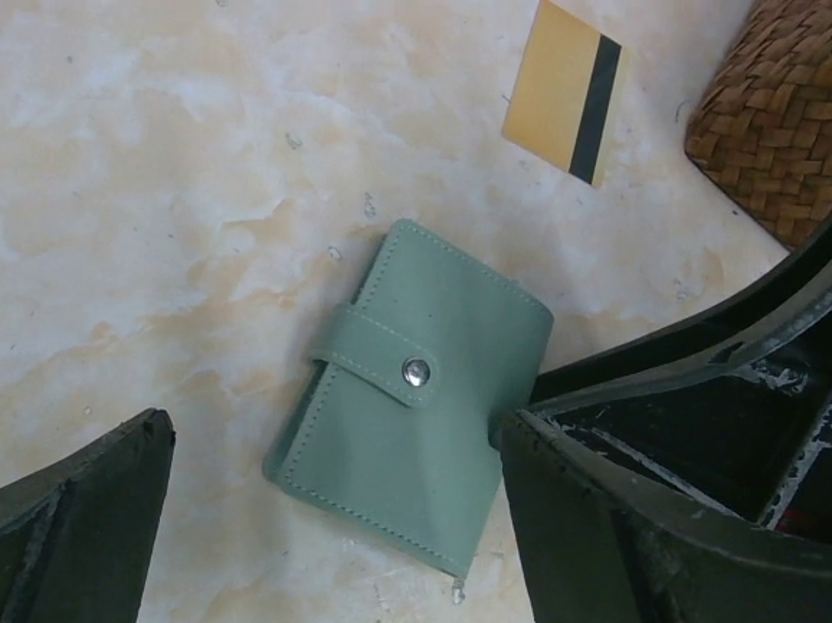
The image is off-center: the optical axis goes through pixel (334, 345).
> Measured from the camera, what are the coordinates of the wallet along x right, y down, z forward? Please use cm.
[3.2, 0.3, 21.0]
